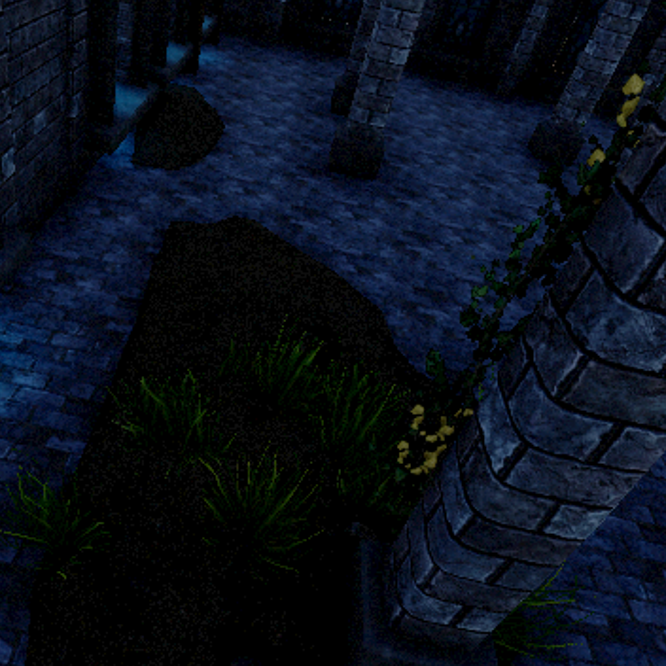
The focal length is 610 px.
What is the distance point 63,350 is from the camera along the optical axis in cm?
473

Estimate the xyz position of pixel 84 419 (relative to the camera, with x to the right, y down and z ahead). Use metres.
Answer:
(-1.85, 0.64, 4.19)

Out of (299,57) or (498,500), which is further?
(299,57)

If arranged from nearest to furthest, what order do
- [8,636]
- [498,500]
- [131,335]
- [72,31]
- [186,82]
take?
[498,500] < [8,636] < [131,335] < [72,31] < [186,82]

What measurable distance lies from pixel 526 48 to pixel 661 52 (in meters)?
3.00

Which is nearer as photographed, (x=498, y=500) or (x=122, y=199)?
(x=498, y=500)

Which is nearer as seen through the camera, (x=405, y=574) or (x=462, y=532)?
(x=462, y=532)

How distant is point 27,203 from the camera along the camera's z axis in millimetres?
5696

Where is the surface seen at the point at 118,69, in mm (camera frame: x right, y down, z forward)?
(-3022, -3596, 8463)

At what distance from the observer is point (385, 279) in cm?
728

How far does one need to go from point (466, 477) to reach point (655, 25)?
56.5 ft

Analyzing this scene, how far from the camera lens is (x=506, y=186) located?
11.1m

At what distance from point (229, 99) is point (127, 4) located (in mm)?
3480

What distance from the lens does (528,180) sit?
1167cm

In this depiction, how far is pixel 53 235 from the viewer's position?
614 cm

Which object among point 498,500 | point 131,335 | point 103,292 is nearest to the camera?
point 498,500

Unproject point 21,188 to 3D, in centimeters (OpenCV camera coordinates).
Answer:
(-296, -136, 550)

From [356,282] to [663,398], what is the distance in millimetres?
5024

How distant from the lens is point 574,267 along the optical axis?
2.27m

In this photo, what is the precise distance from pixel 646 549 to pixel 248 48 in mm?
13877

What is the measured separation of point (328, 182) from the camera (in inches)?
366

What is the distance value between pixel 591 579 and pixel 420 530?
216 centimetres

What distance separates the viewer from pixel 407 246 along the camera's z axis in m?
8.16
